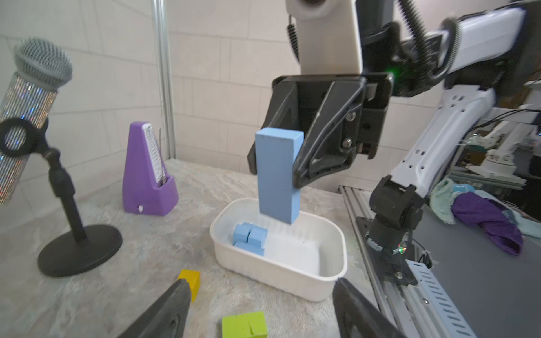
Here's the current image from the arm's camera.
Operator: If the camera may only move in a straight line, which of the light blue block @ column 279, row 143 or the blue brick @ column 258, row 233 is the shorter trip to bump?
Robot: the light blue block
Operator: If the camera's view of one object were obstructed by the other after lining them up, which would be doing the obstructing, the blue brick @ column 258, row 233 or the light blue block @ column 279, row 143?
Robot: the light blue block
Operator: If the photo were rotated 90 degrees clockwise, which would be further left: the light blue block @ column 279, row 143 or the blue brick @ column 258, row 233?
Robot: the blue brick
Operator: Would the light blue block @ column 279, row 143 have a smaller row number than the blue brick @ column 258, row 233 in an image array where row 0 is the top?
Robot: yes
